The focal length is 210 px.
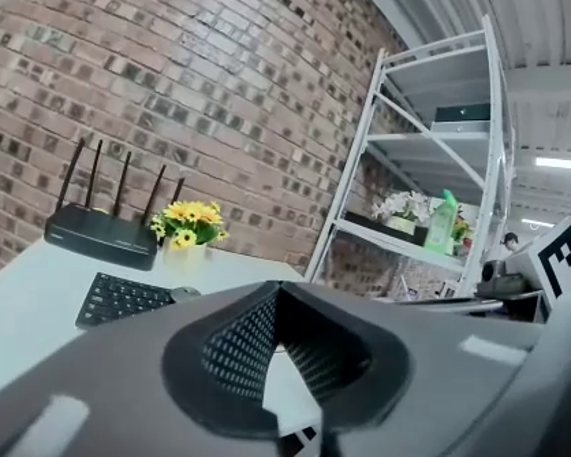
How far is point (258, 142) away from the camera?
0.696 m

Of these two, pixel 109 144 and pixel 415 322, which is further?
pixel 109 144

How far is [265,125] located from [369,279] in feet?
3.798

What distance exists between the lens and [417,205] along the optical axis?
699mm

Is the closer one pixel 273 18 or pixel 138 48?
pixel 138 48

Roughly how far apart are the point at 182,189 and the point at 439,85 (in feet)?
4.259

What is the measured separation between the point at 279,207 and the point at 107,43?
2.777 ft

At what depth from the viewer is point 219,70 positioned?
0.537 metres

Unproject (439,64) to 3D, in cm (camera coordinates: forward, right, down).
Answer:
(63.7, 73.9, -70.2)

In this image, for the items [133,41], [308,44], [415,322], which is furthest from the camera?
[308,44]

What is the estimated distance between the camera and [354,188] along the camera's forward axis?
3.343 ft

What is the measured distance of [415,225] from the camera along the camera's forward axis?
0.760m

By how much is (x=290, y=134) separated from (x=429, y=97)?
89.9 centimetres

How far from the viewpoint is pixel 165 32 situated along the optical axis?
15.84 inches

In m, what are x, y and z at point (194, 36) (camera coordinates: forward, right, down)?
(0.451, -0.301, -0.616)

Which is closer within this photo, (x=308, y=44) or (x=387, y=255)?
(x=308, y=44)

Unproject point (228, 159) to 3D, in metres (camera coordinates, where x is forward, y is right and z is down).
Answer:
(0.661, -0.196, -0.233)

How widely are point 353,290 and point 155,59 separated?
1483mm

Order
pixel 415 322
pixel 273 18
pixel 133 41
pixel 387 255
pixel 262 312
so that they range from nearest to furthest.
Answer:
pixel 415 322, pixel 262 312, pixel 133 41, pixel 273 18, pixel 387 255

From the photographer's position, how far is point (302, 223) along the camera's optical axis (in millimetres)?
912

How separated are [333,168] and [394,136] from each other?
30.6cm

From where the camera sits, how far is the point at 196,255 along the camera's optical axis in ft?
1.622

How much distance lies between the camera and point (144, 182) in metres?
0.548
